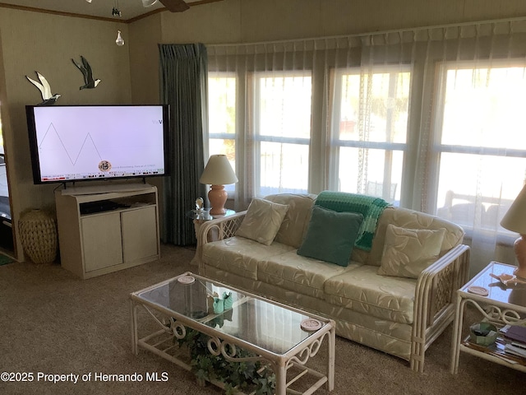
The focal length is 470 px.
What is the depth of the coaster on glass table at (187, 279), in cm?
330.7
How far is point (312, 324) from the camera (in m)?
2.605
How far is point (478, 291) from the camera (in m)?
2.738
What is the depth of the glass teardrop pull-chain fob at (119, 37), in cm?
271.3
